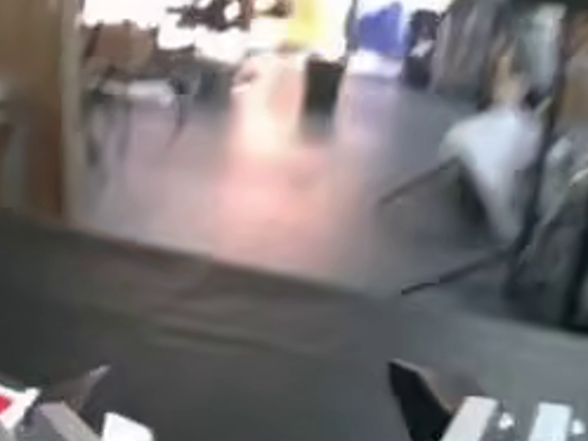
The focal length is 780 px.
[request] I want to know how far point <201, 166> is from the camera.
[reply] 369.3 cm.
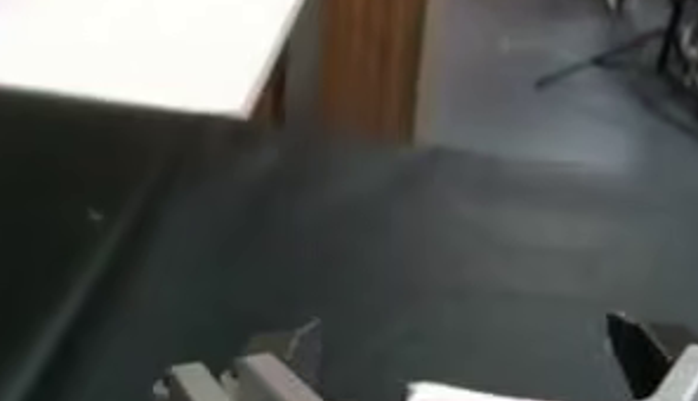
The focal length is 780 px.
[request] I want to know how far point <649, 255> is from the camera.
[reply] 41.7 cm.
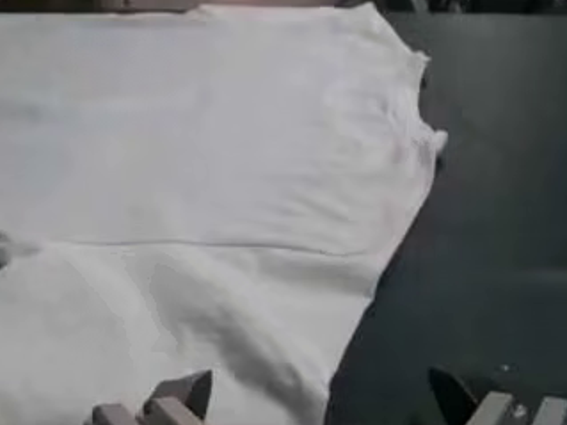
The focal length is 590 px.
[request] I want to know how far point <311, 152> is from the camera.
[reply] 39.4 cm.
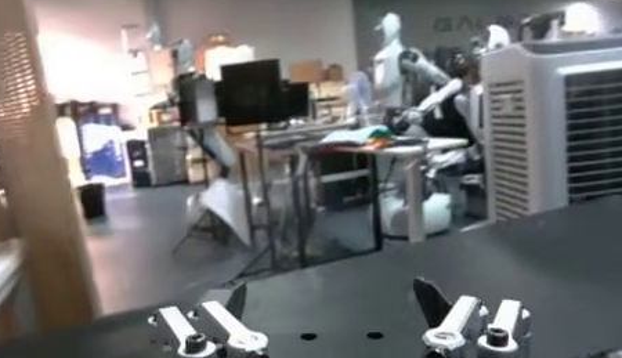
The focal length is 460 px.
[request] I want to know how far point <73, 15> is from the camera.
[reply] 628.6 cm.
